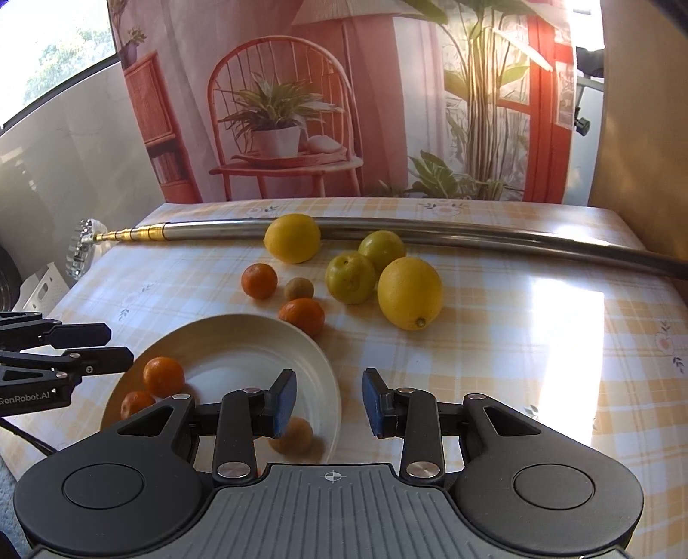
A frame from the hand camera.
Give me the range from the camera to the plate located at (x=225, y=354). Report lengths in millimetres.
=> It's about 272 mm away.
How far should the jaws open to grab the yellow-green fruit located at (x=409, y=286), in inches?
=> 2.1 in wide.
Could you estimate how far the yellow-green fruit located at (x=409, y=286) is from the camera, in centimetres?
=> The camera is 24.1 cm from the yellow-green fruit located at (x=409, y=286).
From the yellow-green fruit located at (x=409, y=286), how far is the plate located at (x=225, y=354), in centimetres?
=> The distance is about 16.6 cm.
